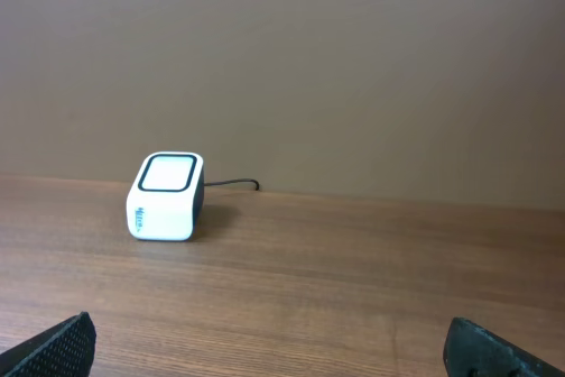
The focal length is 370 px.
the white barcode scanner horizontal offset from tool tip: 14.1 cm to the left.
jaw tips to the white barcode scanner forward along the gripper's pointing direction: 36.4 cm.
